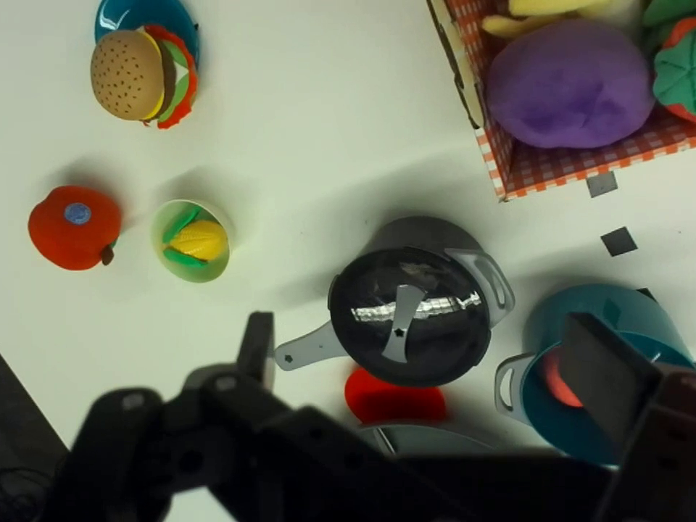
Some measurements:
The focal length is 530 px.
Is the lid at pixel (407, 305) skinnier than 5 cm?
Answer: no
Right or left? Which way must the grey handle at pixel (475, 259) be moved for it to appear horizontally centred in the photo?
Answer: left
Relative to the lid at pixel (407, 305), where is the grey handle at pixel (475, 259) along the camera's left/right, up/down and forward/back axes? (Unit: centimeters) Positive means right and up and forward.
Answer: (+4.2, +3.1, -1.3)
